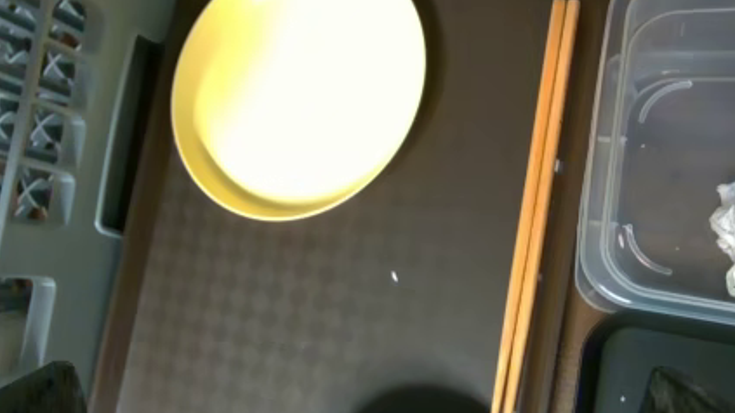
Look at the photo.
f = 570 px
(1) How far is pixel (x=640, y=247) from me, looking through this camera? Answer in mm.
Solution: Somewhere near 292 mm.
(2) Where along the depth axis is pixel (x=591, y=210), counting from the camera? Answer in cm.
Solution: Pixel (x=591, y=210) sits about 30.1 cm away.
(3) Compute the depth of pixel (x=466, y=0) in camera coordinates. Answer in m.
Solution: 0.349 m or so.
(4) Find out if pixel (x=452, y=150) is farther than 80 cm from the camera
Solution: no
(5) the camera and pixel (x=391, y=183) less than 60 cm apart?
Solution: yes
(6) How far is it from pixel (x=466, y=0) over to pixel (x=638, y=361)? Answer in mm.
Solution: Looks like 228 mm.
